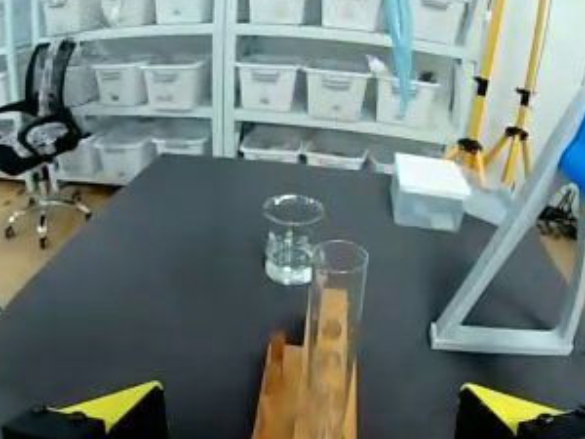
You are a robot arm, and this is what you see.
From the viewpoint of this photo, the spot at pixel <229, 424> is 295 mm away.
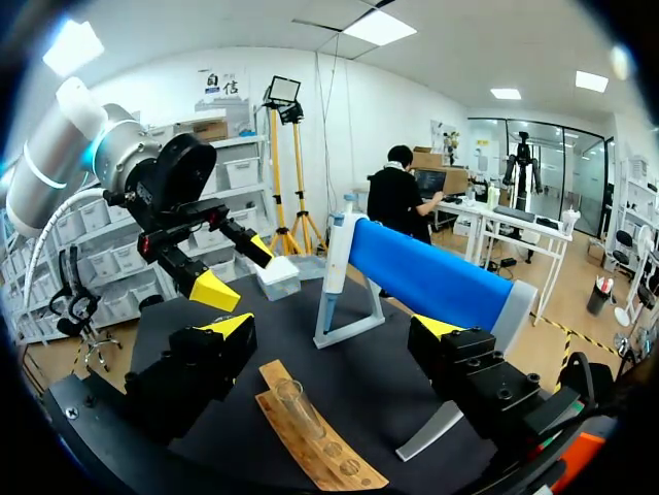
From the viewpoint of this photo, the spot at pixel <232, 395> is 288 mm away.
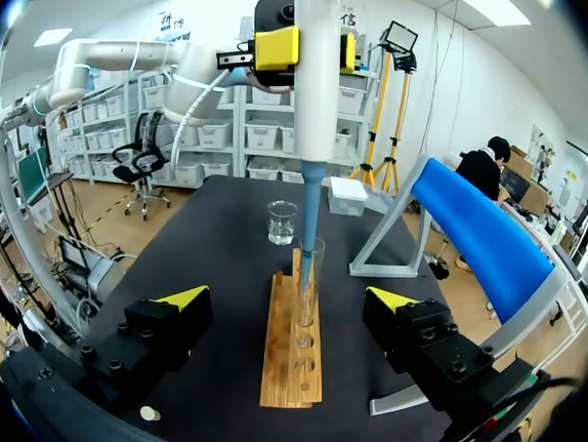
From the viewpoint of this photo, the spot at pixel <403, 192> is 331 mm away.
